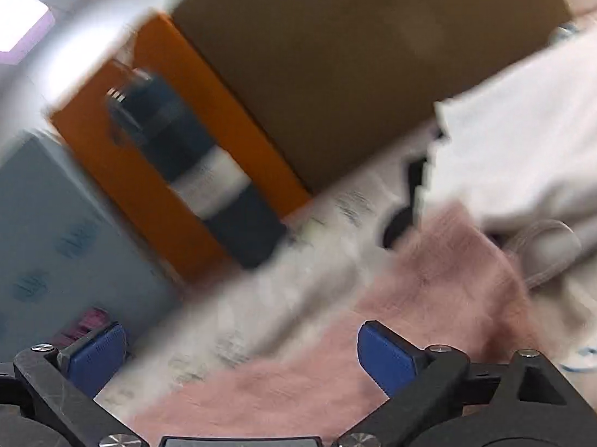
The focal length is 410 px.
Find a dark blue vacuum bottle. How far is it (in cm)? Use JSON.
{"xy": [151, 113], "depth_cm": 36.5}
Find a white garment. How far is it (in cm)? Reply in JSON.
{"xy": [578, 136], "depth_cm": 16.1}
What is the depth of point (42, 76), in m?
3.617
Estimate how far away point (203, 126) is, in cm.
40.0
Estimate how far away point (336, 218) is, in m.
0.373
